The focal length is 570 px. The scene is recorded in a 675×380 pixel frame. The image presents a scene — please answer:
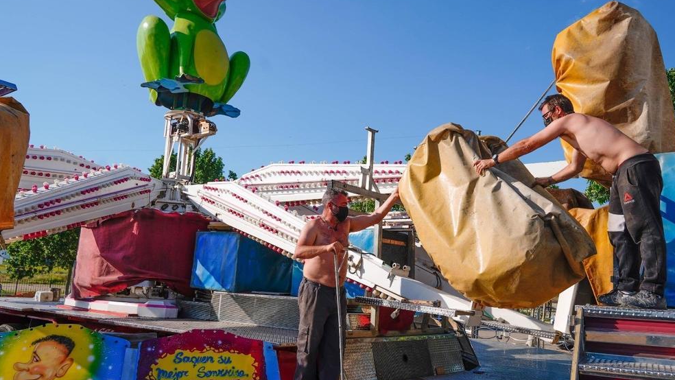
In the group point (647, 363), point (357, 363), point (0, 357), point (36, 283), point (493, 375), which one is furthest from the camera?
point (36, 283)

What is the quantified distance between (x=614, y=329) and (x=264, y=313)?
6698 mm

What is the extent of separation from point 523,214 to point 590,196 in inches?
533

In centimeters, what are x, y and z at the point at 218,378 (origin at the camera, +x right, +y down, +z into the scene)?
(-105, 167, 509)

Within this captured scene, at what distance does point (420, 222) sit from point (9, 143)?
277cm

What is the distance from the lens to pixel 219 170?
3586 centimetres

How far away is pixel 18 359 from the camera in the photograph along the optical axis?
4654 millimetres

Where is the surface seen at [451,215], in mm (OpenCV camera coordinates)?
(779, 176, 3858)

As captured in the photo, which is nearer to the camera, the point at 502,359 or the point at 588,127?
the point at 588,127

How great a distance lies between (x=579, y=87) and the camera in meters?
5.44

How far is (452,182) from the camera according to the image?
393 centimetres

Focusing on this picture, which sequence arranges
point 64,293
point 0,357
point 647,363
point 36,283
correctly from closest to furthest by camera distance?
point 647,363 < point 0,357 < point 64,293 < point 36,283

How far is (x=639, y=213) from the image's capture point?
11.9ft

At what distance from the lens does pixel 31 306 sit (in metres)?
8.87

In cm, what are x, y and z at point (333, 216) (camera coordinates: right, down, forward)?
(-3, 25, 533)

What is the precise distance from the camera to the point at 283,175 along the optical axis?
11.5 meters

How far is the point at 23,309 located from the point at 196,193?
409 centimetres

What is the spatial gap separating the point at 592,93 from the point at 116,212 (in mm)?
8863

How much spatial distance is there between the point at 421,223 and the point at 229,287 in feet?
21.3

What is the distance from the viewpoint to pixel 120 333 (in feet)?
21.5

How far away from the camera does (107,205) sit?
1096cm

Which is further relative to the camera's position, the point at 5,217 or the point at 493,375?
the point at 493,375
